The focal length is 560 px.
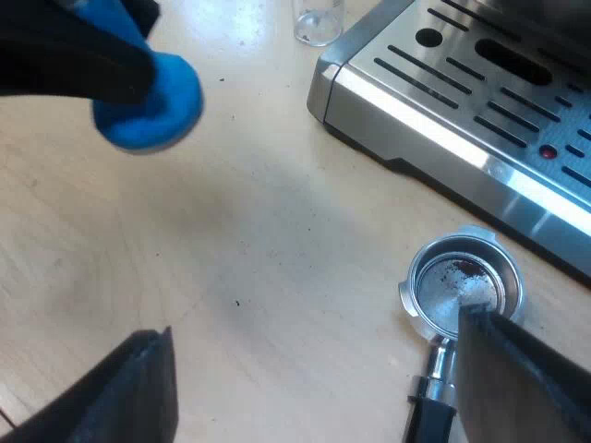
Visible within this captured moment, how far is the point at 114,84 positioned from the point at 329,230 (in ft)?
0.649

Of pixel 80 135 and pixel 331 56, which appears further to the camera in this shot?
pixel 80 135

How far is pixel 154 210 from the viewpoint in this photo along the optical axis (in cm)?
39.1

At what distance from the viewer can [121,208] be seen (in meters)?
0.393

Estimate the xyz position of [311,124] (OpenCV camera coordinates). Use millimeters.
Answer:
(6, -82, 427)

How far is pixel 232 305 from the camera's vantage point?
1.173 feet

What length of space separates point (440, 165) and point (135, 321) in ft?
0.707

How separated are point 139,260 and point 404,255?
17.5 centimetres

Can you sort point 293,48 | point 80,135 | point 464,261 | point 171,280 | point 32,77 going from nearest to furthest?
point 32,77 < point 464,261 < point 171,280 < point 80,135 < point 293,48

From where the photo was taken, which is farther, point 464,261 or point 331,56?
point 331,56

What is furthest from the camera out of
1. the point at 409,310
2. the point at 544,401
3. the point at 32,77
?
the point at 409,310

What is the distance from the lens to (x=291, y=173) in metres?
0.405

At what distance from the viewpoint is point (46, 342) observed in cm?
34.7

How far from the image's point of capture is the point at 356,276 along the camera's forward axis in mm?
366

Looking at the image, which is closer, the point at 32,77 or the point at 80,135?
the point at 32,77

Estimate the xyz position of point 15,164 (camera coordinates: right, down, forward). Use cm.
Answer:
(-20.9, -4.9, 41.1)

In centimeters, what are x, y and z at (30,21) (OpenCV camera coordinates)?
(-8.8, -6.7, 18.2)

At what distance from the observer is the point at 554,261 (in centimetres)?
37.0

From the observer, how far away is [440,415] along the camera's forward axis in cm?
29.1

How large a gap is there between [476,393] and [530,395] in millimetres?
22

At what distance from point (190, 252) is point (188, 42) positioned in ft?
0.638

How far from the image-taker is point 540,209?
33.2 cm

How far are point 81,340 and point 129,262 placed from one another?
0.057m
